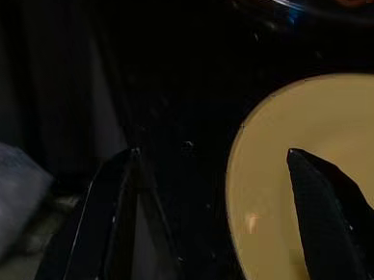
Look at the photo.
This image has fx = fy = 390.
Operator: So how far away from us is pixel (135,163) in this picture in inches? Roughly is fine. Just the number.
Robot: 4
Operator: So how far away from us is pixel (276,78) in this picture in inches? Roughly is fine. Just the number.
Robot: 11
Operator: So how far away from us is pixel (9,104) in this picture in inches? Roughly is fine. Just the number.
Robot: 32
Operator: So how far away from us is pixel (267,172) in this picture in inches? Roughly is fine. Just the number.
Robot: 8
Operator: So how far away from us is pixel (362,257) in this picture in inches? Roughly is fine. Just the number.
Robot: 3
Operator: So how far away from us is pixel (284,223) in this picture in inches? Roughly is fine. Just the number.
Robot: 7
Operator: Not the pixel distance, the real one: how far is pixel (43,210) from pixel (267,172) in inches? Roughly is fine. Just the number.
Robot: 24
